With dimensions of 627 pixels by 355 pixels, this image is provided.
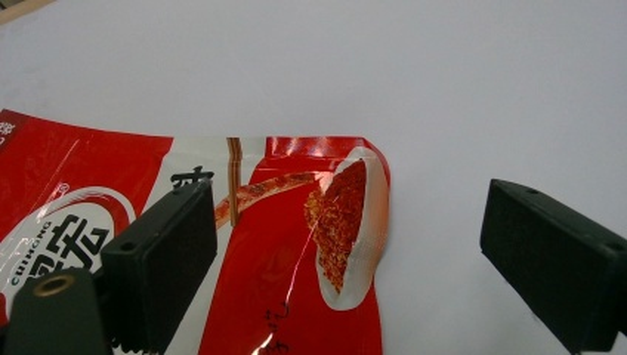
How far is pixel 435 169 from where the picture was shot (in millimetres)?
158

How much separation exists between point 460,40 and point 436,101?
57mm

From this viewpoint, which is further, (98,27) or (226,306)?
(98,27)

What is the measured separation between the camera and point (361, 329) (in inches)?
4.56

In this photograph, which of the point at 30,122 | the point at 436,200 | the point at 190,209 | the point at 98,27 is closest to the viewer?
the point at 190,209

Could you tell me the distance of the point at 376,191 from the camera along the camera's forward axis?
14.4 cm

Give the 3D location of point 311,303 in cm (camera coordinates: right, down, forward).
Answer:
(0.0, 4.6, 11.5)

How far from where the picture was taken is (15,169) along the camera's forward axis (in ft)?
0.557

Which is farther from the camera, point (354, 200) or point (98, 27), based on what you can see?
point (98, 27)

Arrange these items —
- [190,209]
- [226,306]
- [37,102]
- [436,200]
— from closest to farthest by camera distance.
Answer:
[190,209]
[226,306]
[436,200]
[37,102]

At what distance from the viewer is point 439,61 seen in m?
0.197

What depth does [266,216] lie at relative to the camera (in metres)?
0.135

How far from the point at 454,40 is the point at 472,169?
0.326ft

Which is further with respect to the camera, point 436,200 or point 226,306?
point 436,200

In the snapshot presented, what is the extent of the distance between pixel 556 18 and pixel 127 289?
27.2cm

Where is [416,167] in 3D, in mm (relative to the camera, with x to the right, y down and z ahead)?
(52, -4, 160)

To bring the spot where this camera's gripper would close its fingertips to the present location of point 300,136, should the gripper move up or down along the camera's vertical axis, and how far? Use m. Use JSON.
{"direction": "up", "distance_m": 0.029}

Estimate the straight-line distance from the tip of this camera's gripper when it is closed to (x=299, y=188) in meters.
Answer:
0.033

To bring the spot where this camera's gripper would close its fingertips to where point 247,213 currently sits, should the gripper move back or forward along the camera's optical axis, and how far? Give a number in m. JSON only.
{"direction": "forward", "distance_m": 0.026}

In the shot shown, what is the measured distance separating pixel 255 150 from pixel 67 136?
11.4 centimetres

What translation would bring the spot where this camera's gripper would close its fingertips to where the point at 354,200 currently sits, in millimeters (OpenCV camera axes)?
(7, 3, 25)

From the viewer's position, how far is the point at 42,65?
0.244 metres

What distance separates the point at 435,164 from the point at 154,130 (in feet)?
0.533

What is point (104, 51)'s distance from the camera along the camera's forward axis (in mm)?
245

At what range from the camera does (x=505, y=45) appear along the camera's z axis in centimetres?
19.8

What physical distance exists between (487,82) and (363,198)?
11.2 centimetres

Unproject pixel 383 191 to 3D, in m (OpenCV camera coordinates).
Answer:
(0.033, 0.007, 0.147)
